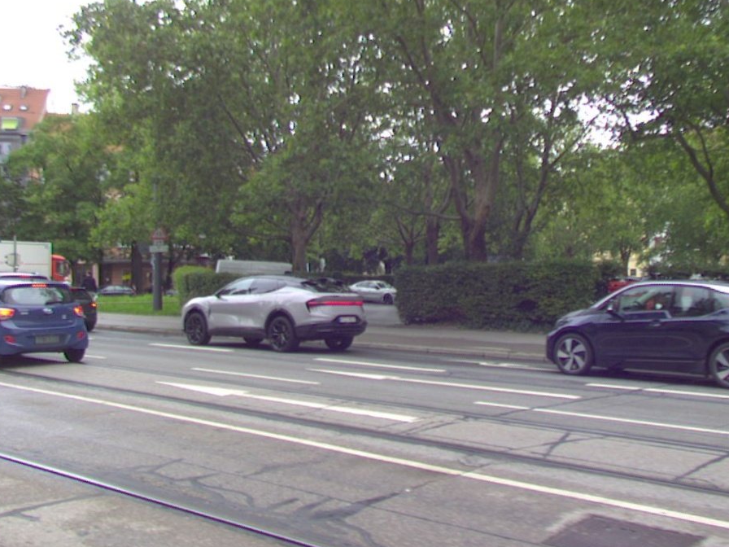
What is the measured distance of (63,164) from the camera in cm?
6896

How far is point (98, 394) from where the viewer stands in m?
10.4

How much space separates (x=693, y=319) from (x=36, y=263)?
138 ft

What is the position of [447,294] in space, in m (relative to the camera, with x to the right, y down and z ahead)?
(2.38, 0.58, 23.17)

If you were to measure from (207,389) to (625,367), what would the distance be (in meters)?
6.51

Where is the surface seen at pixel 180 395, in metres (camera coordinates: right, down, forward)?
(-2.31, 1.49, 10.26)

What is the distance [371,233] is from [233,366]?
149 ft

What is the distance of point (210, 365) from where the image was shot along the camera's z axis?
14494mm

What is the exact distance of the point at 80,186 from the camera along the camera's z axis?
69.4 meters

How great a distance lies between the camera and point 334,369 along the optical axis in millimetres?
13746

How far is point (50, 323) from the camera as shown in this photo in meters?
13.7

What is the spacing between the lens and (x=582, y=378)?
12.8 m

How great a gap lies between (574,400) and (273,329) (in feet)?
29.2

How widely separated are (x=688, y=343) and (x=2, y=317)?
35.5ft

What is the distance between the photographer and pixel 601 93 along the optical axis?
16.6 meters

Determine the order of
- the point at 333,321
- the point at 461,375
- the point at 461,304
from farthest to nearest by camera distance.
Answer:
the point at 461,304 → the point at 333,321 → the point at 461,375

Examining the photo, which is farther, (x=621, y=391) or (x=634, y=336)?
(x=634, y=336)

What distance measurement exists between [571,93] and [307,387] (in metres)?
9.59

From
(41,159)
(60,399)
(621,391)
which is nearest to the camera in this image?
(60,399)

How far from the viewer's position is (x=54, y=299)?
14.3m

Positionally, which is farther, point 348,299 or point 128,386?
point 348,299

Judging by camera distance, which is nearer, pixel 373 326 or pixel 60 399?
pixel 60 399

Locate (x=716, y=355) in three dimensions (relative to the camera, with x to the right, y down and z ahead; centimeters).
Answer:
(513, 115, 1172)
